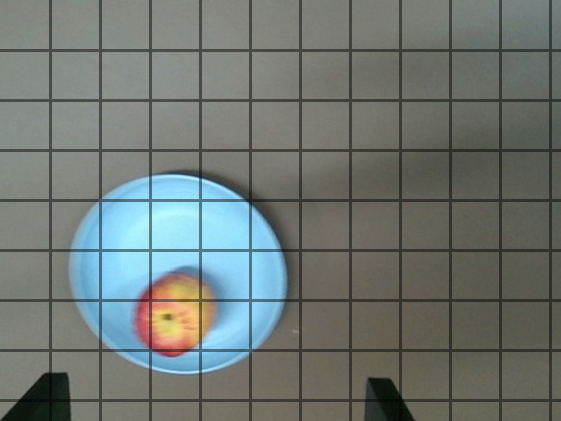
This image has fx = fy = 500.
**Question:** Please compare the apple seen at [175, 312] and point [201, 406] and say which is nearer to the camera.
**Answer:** apple seen at [175, 312]

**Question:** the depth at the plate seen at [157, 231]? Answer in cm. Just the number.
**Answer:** 47.1

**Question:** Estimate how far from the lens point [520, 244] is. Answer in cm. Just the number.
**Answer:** 47.8

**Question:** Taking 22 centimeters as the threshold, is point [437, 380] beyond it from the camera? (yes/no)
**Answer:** yes

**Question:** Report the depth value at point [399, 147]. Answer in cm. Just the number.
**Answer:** 45.5

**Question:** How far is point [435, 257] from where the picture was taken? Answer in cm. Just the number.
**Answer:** 48.1

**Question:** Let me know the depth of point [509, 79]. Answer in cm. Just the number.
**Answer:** 44.1

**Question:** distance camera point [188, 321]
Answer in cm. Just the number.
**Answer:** 43.1

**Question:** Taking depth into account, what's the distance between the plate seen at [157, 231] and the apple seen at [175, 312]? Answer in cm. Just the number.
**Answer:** 8.5

